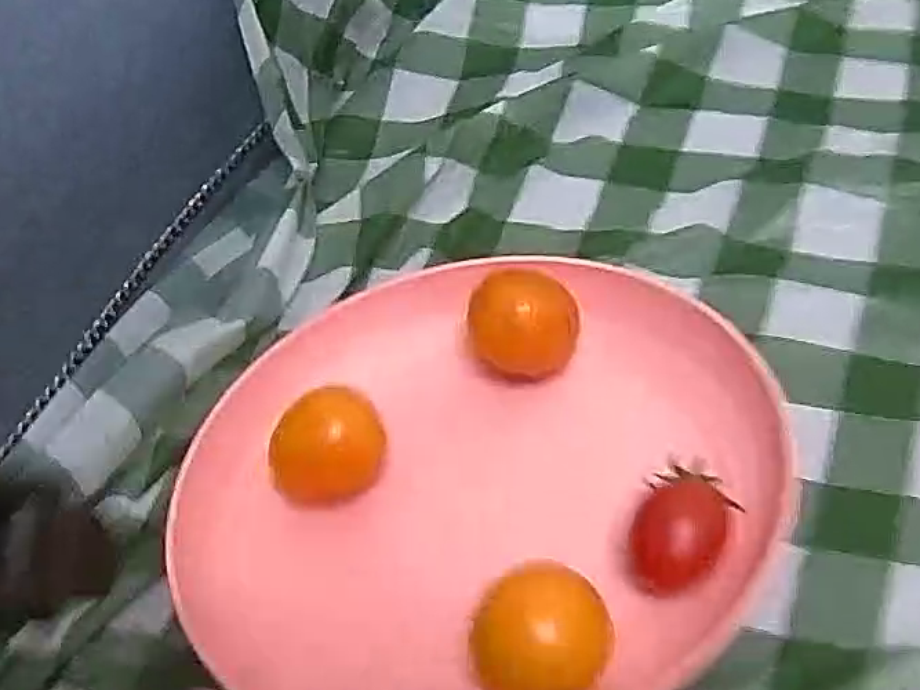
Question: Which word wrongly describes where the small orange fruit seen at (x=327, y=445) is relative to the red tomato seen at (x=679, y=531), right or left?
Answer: right

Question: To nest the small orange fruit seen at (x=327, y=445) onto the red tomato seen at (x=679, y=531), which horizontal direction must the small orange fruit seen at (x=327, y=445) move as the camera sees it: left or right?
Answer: right

